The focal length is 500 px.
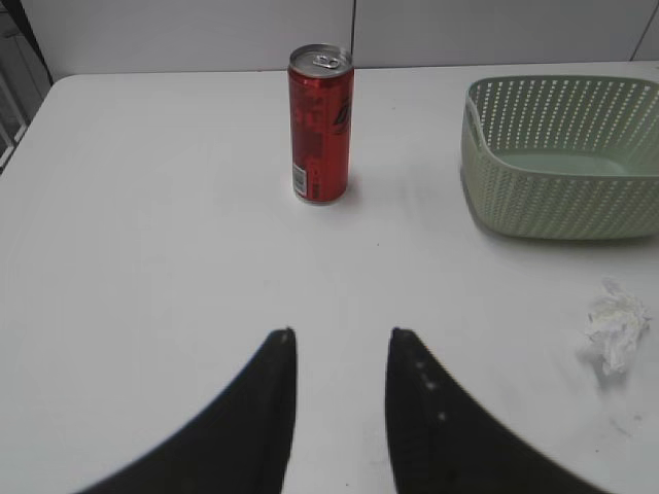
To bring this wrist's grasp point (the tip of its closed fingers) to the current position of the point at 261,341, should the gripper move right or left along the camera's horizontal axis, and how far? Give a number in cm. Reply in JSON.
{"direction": "left", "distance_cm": 5.5}

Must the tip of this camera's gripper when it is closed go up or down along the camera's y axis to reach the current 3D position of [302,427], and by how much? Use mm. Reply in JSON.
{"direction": "down", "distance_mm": 102}

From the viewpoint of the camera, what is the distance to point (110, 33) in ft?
2.191

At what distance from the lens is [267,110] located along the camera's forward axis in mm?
608

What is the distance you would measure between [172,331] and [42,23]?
494mm

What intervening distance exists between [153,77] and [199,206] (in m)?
0.267

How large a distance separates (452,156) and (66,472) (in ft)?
1.429

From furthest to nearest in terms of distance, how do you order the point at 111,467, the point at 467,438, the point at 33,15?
the point at 33,15
the point at 111,467
the point at 467,438

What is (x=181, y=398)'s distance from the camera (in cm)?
35.8

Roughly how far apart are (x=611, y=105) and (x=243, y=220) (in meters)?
0.388

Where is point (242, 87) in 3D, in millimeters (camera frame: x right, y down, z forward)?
(-110, -180, 644)

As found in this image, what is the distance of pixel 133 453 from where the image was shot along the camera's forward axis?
333mm

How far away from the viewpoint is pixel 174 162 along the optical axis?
545 millimetres

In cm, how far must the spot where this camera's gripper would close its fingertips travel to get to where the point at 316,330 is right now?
27.9

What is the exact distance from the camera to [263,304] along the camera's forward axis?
414mm

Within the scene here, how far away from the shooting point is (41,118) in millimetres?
603

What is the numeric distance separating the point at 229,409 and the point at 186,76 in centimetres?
65.2

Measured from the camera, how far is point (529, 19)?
0.698 metres

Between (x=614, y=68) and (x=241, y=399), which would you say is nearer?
(x=241, y=399)

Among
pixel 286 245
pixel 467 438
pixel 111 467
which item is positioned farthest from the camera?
pixel 286 245

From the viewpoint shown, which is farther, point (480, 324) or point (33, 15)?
point (33, 15)

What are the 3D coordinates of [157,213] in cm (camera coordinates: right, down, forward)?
(-16.6, -1.6, 48.9)

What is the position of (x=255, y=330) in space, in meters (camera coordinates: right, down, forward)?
(-0.058, 0.079, 0.396)

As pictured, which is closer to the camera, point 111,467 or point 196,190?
point 111,467

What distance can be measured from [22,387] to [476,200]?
0.389 meters

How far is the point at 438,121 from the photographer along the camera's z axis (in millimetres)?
585

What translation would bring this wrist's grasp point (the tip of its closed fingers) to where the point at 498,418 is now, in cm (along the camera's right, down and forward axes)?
(11.3, 9.7, 22.7)
